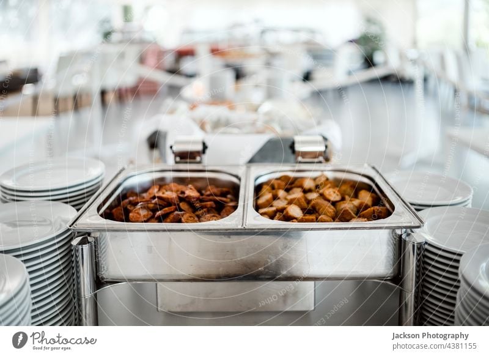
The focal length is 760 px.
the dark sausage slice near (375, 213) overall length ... 6cm
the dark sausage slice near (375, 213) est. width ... 3cm
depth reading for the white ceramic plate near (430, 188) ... 165cm
